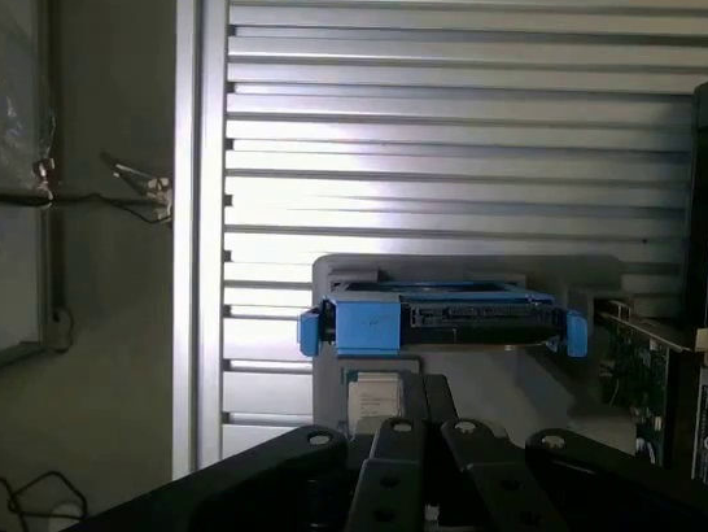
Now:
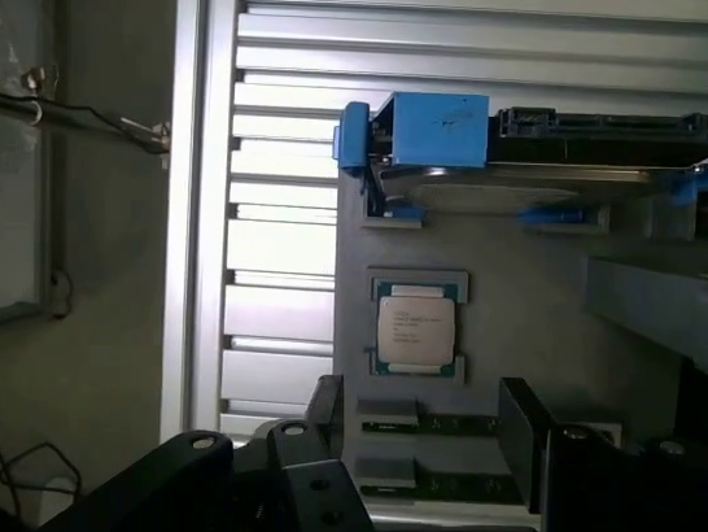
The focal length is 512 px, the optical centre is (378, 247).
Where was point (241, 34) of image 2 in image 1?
[228, 166]
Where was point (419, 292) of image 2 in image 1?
[380, 378]
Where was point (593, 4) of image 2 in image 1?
[515, 135]
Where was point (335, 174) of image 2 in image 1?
[309, 279]
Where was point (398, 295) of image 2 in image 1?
[363, 380]
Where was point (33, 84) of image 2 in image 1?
[43, 173]
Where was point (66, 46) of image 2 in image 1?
[61, 94]
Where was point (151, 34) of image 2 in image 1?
[141, 81]
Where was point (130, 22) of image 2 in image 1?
[121, 70]
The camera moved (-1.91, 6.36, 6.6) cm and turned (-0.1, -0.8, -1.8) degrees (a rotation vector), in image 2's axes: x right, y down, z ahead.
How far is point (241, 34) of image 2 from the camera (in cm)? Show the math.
Same point in image 1: (228, 166)
Lens distortion: small
With the camera's turn undone = (228, 166) rotated by (0.1, 0.8, 1.8) degrees = (238, 161)
Shift in y = 161 - 34 = 127 px
Pixels from centre = 161 - 247 = -86 px
Depth = (focal length * move down - pixels from centre * move ahead) / shift = (512 * 6.36 - (-86) * 6.6) / 127 = (3256.32 - (-567.6)) / 127 = 3823.92 / 127 = 30.1 cm
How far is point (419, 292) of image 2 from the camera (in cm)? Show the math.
Same point in image 1: (380, 378)
Lens distortion: small
With the camera's turn undone = (380, 378) rotated by (0.1, 0.8, 1.8) degrees = (383, 377)
Shift in y = 377 - 292 = 85 px
Pixels from centre = 377 - 247 = 130 px
Depth = (focal length * move down - pixels from centre * move ahead) / shift = (512 * 6.36 - 130 * 6.6) / 85 = (3256.32 - 858) / 85 = 2398.32 / 85 = 28.2 cm
